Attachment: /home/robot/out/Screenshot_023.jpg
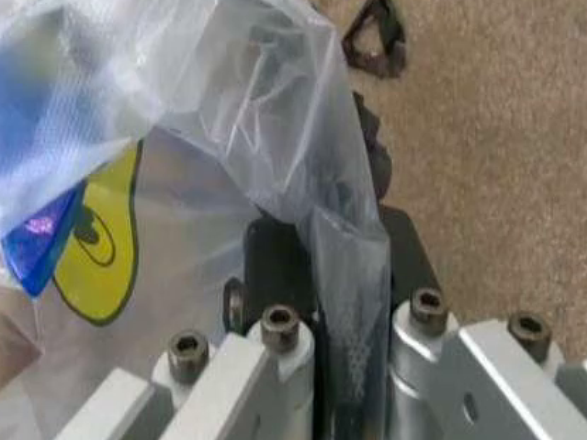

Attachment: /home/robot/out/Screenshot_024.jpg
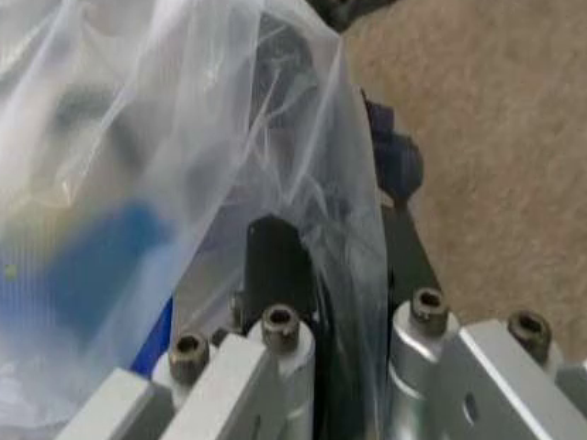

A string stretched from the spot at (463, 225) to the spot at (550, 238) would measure 2.4 inches.
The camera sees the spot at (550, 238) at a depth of 13.7 inches.
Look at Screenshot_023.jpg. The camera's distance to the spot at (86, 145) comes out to 3.6 inches.
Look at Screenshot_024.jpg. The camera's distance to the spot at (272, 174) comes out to 4.9 inches.
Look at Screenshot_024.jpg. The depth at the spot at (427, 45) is 16.7 inches.
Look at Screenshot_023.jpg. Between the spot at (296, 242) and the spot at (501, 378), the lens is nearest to the spot at (501, 378).
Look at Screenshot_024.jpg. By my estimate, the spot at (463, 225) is 15.1 inches from the camera.
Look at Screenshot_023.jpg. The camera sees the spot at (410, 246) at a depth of 4.4 inches.
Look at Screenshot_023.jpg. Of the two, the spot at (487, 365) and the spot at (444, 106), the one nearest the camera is the spot at (487, 365).
